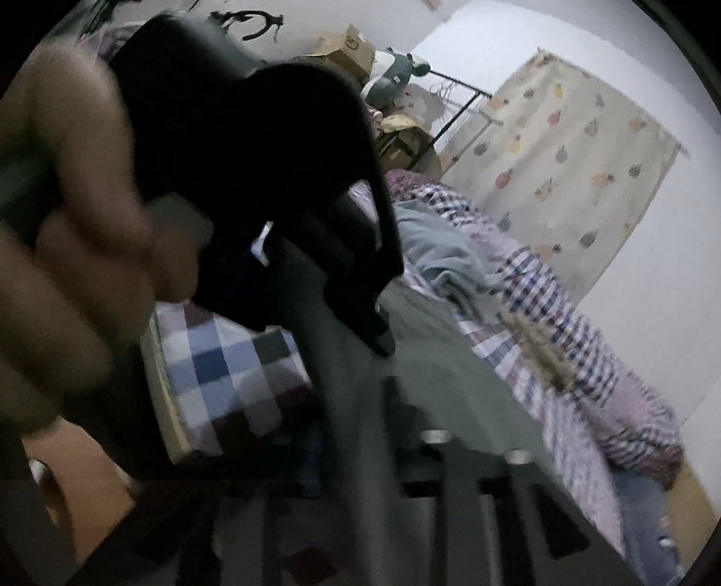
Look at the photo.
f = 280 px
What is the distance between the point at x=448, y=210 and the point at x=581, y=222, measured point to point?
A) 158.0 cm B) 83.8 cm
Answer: B)
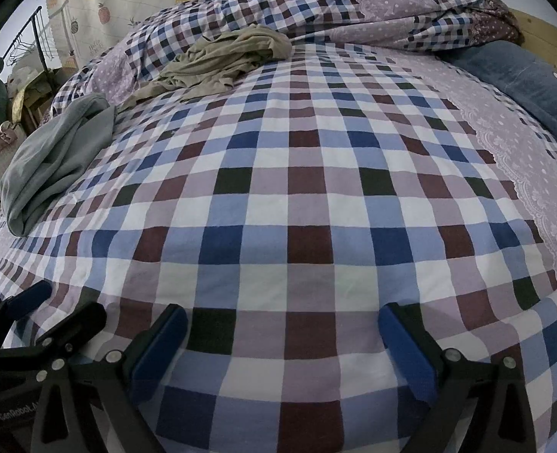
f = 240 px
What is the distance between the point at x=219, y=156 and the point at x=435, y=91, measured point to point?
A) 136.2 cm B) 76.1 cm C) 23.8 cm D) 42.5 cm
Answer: C)
